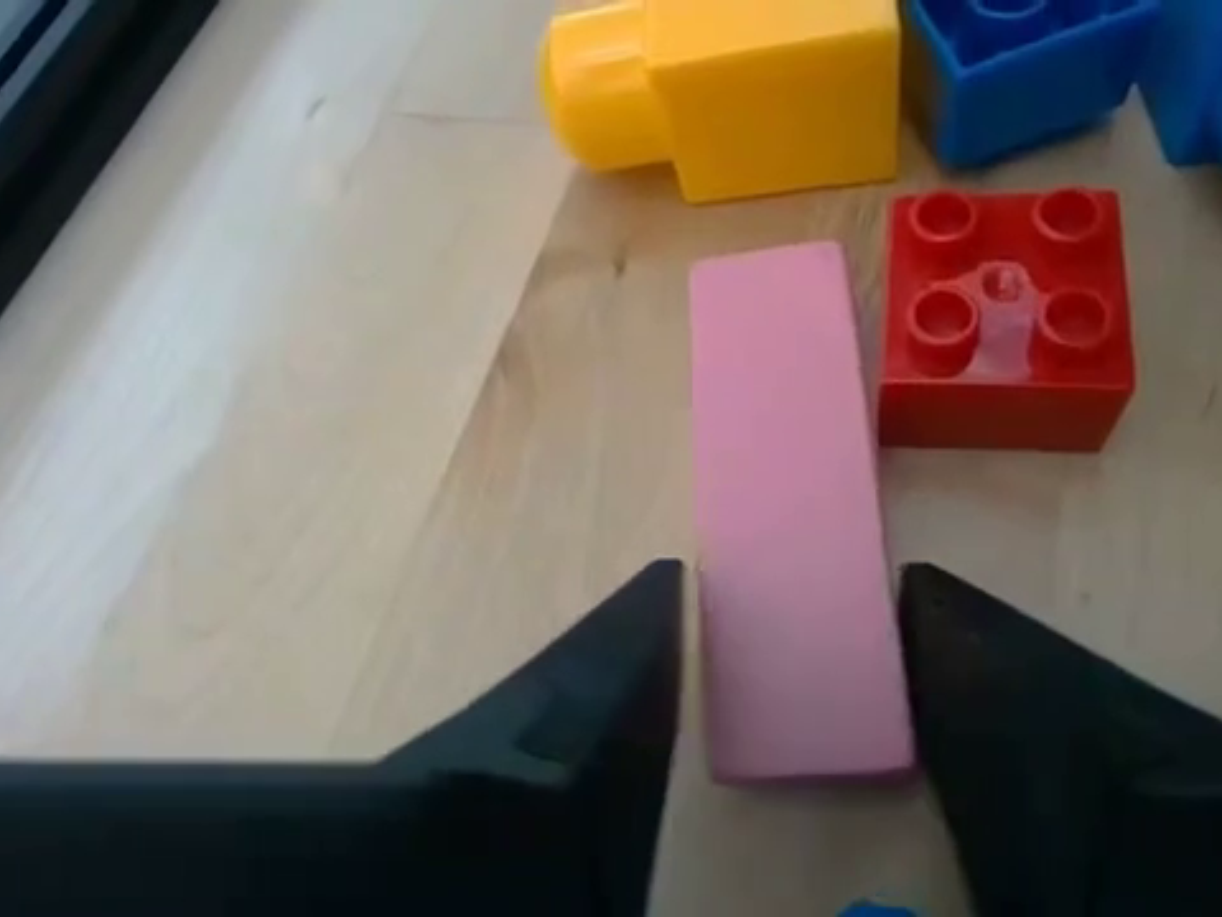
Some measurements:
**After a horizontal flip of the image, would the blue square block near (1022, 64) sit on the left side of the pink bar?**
yes

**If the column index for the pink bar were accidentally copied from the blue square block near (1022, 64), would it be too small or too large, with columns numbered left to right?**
too large

